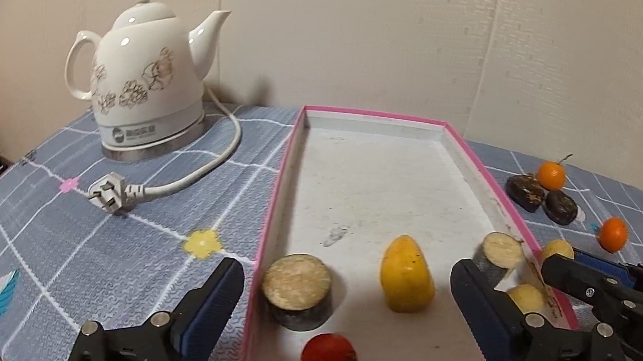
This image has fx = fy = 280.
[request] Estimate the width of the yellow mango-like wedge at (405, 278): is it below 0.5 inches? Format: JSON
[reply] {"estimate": false}
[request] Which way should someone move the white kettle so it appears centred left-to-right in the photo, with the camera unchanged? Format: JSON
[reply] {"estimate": "right"}
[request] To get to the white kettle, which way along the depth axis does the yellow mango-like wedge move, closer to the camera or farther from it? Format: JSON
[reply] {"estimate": "farther"}
